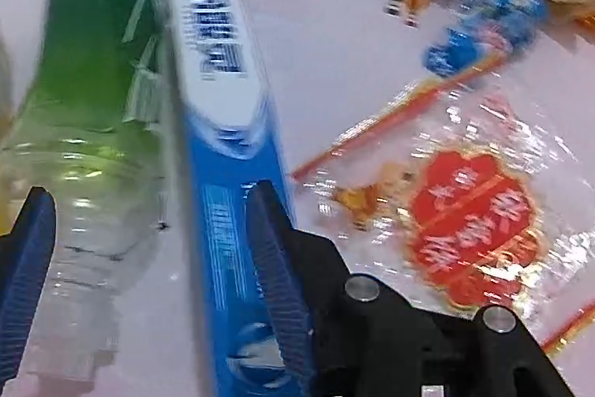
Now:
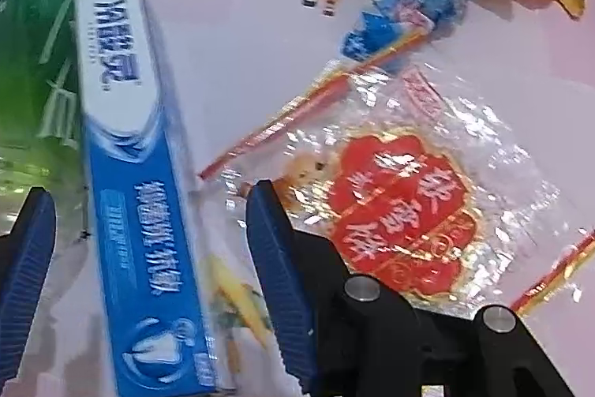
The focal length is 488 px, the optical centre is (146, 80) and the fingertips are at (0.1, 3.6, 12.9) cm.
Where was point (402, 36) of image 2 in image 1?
[483, 57]
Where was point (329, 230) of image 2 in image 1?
[411, 239]
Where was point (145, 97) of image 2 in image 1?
[250, 91]
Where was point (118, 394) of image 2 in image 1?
out of view
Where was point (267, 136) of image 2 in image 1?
[359, 143]
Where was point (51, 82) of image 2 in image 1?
[134, 63]
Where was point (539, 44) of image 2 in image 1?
out of view
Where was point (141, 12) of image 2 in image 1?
[240, 0]
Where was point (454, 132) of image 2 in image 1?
[527, 155]
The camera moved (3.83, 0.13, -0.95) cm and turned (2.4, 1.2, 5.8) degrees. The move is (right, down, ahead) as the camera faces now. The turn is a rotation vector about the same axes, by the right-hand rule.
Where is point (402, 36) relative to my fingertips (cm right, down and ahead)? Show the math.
Same point in image 1: (483, 57)
Lens distortion: too large to triangulate
Depth ≈ 21.6 cm
Right of the camera ≈ 12.6 cm
Down from the camera ≈ -2.2 cm
From the fingertips = (right, down, depth) − fingertips = (12.6, -2.2, 21.6) − (0.1, 3.6, 12.9) = (12.5, -5.8, 8.7) cm
Between the fingers? no
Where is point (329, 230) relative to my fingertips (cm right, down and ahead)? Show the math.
Same point in image 1: (411, 239)
Lens distortion: too large to triangulate
Depth ≈ 18.1 cm
Right of the camera ≈ 7.4 cm
Down from the camera ≈ 6.1 cm
From the fingertips = (right, down, depth) − fingertips = (7.4, 6.1, 18.1) − (0.1, 3.6, 12.9) = (7.3, 2.5, 5.2) cm
Between the fingers? no
